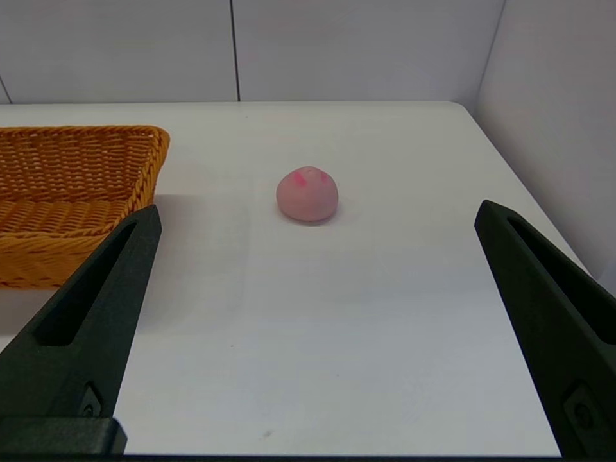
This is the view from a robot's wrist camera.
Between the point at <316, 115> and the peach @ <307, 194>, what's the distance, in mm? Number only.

269

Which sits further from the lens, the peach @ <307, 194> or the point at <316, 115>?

point at <316, 115>

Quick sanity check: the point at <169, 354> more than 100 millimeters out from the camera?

yes

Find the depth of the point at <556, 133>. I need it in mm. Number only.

464

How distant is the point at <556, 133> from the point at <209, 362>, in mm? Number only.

429

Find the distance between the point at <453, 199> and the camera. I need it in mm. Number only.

463

